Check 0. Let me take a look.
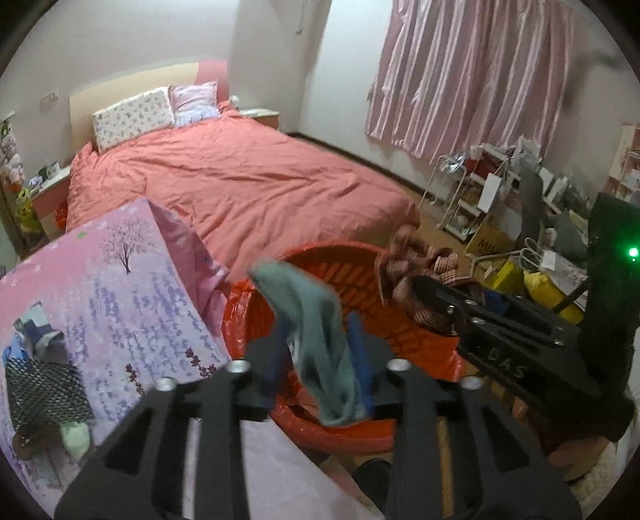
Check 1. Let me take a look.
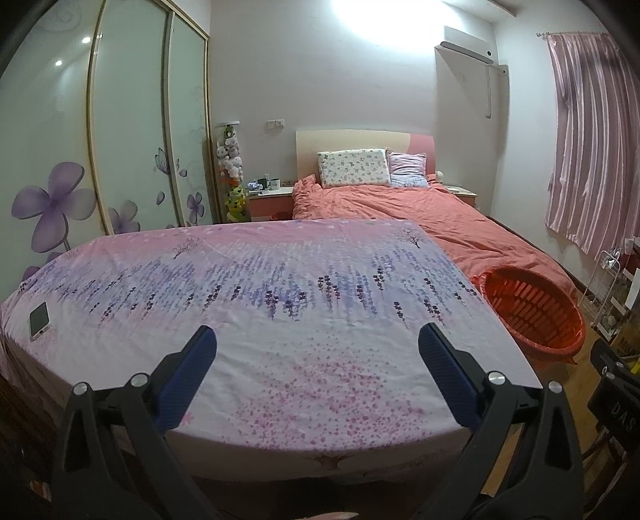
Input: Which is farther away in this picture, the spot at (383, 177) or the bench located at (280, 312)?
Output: Between the spot at (383, 177) and the bench located at (280, 312), the object deeper in the scene is the spot at (383, 177).
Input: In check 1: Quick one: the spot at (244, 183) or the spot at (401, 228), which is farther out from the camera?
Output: Looking at the spot at (401, 228) and the spot at (244, 183), the one further back is the spot at (244, 183).
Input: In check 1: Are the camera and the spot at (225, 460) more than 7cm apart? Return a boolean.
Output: True
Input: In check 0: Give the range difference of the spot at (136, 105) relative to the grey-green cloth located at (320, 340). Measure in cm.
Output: Behind the grey-green cloth located at (320, 340), at a greater camera distance, sits the spot at (136, 105), by 107.5cm.
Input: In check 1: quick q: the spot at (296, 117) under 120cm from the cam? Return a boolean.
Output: False
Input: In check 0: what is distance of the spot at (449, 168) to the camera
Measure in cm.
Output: The distance from the camera to the spot at (449, 168) comes out to 161.8cm.
